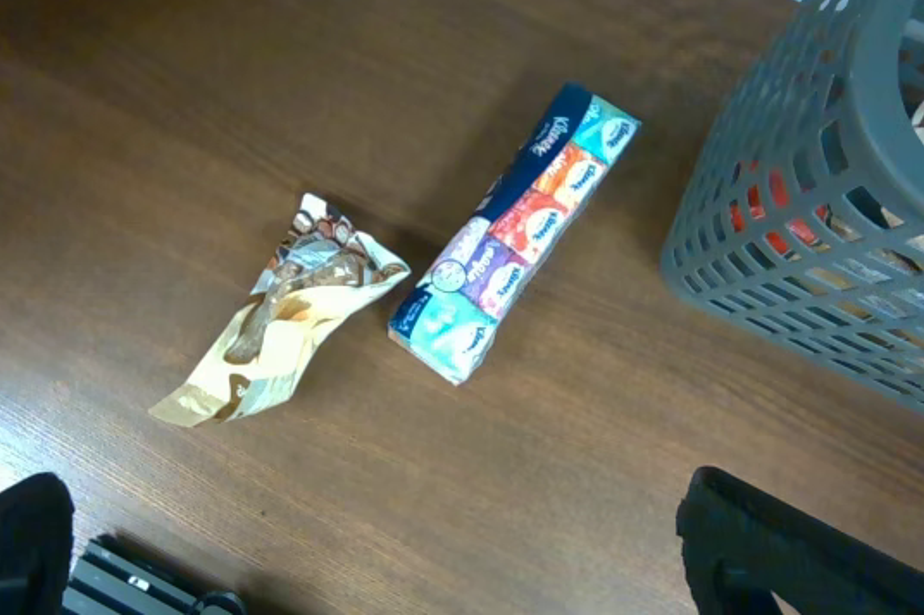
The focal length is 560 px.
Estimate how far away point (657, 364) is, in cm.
48.1
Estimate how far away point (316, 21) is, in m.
0.54
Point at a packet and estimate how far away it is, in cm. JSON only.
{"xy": [333, 271], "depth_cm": 43.4}
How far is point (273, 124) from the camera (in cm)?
51.7
